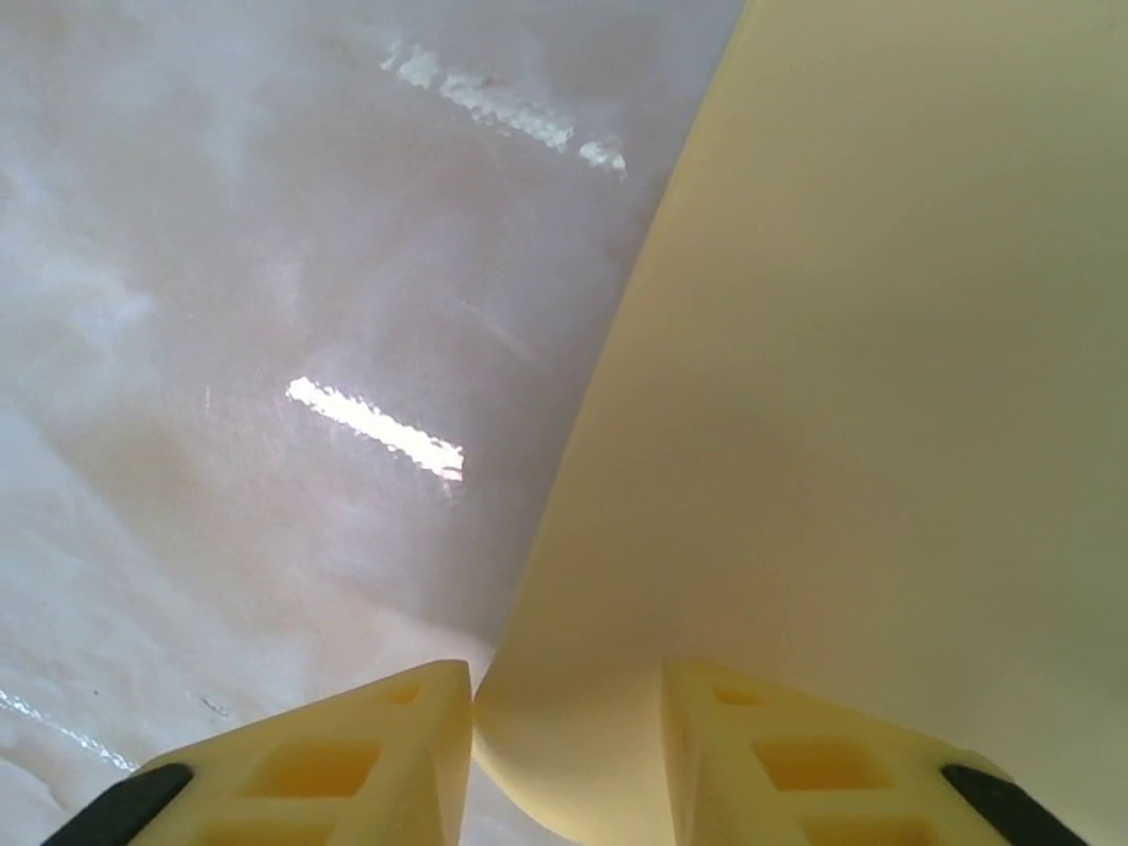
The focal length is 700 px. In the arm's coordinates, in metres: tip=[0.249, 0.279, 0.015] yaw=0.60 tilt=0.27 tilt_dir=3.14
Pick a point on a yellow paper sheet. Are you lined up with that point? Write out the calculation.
Yellow paper sheet: pixel (843, 476)
Where the gripper would land: (578, 665)
Error right in the picture ≈ 0.033 m
Error up in the picture ≈ 0.032 m
Picture right, in the arm's axes = (cos(yaw), sin(yaw)) = (cos(0.60), sin(0.60)) = (0.825, 0.565)
Picture up, in the arm's axes = (-sin(yaw), cos(yaw)) = (-0.565, 0.825)
Move = error right × picture right + error up × picture up = 0.033 × (0.825, 0.565) + 0.032 × (-0.565, 0.825) = (0.009, 0.045) m
Target = tip + move = (0.249, 0.279) + (0.009, 0.045) = (0.258, 0.324) m
Length of the move = √(0.009² + 0.045²) = 0.046 m
Lined up (within 0.02 m)? 0.046 ≥ 0.02, so no
